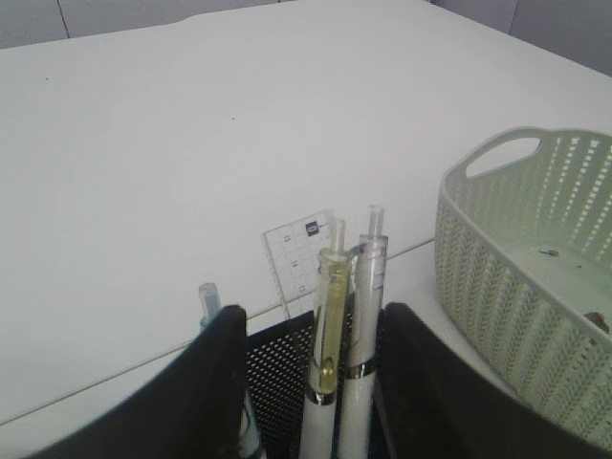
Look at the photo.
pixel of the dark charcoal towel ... no dark charcoal towel in this image
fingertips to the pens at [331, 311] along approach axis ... 0.036 meters
